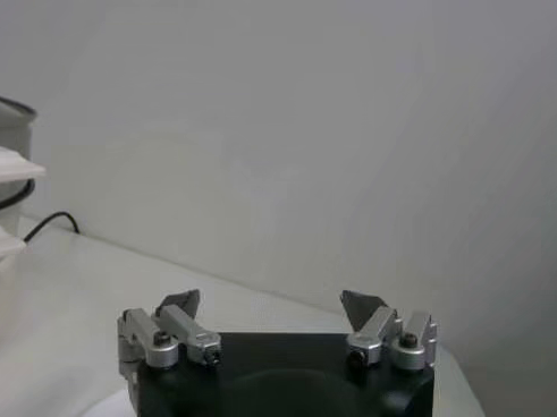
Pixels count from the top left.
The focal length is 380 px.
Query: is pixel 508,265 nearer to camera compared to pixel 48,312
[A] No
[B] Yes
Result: A
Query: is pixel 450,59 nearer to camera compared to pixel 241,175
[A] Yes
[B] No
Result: A
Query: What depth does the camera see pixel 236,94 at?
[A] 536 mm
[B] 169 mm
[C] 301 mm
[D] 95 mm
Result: A
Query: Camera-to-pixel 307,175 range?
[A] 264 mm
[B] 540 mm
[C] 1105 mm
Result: B
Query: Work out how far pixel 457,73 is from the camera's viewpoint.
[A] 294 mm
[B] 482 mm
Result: B
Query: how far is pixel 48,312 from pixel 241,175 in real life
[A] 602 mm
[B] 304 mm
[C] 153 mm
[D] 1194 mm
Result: B
